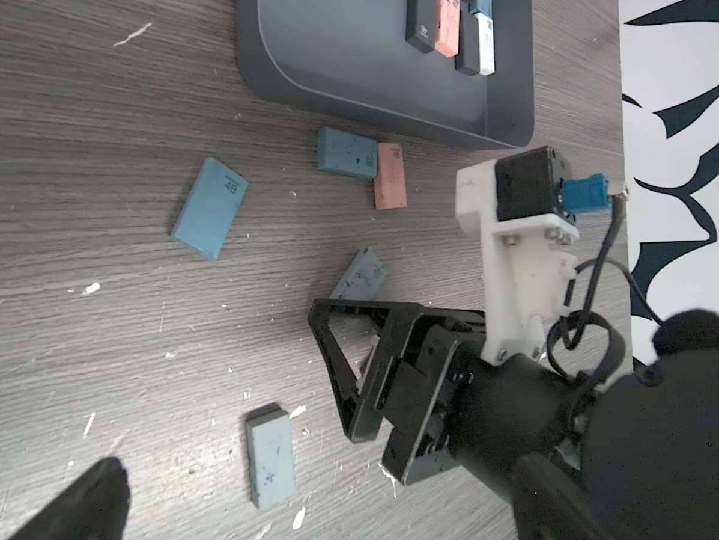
Q1. Which side of the grey eraser at (x=268, y=429) needs a block so the pink eraser at (x=392, y=176) can't slide sideways into it, right or left, from the camera's view?
A: left B: right
A1. B: right

Q2. From the camera's view, the grey eraser at (x=268, y=429) is on which side of the pink eraser at (x=392, y=176): right or left?
A: right B: left
A2. B: left

